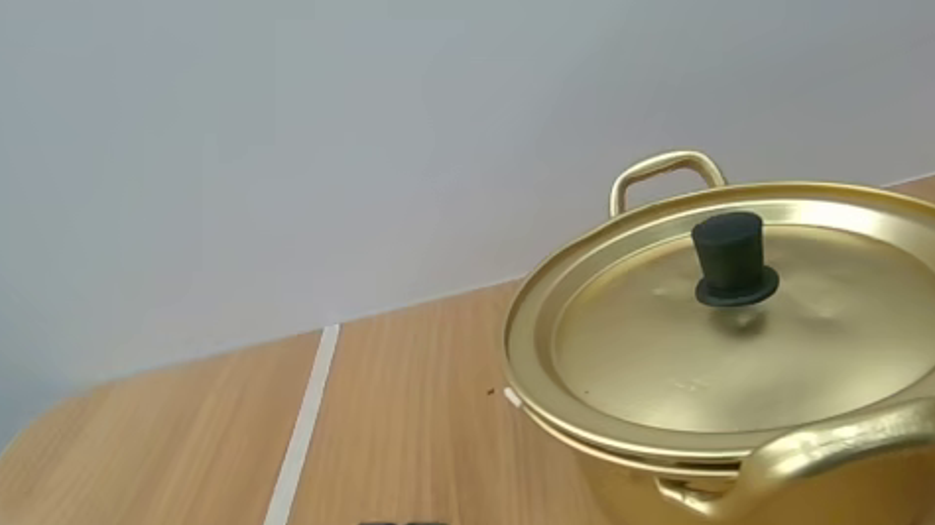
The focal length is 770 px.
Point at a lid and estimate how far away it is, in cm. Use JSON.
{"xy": [766, 315], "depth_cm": 24.7}
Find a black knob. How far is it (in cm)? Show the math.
Pixel: (735, 260)
Edge pixels: (718, 213), (741, 305)
Size in the image = sqrt((741 - 718)^2 + (305 - 213)^2) = 95 px
True size: about 3.2 cm
Depth = focal length * true size / size in the image = 770 * 3.2 / 95 = 25.9 cm
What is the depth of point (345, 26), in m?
0.398
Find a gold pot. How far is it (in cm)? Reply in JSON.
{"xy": [766, 504], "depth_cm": 19.5}
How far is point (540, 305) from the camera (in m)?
0.298
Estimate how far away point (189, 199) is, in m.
0.452
